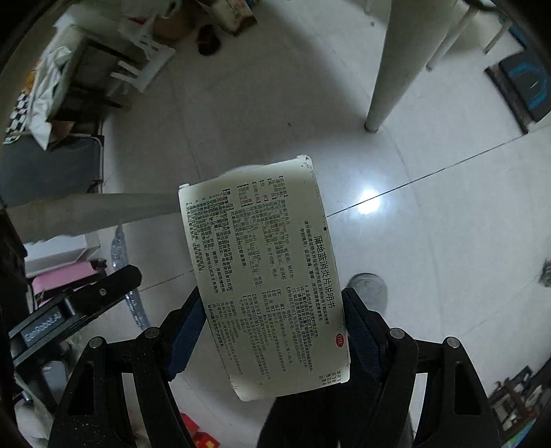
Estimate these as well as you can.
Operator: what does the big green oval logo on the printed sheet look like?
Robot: the oval mark on it is actually small and red, not big and green.
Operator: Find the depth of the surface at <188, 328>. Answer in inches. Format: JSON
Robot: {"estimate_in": 3.1}
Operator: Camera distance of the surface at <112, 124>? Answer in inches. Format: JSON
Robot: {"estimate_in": 28.9}
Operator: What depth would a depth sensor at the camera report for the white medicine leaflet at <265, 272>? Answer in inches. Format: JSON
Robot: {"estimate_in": 3.7}
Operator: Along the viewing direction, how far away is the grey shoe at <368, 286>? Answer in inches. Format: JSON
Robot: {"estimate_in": 20.2}
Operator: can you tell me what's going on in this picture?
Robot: a black two-fingered gripper is in front of a pale panel covered in dense printed text, above a shiny tiled floor with furniture legs and clutter around the edges.
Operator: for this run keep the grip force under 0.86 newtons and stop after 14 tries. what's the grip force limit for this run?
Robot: grip force has to stay under 0.86 newtons.
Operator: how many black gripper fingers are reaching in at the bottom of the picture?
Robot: two of them
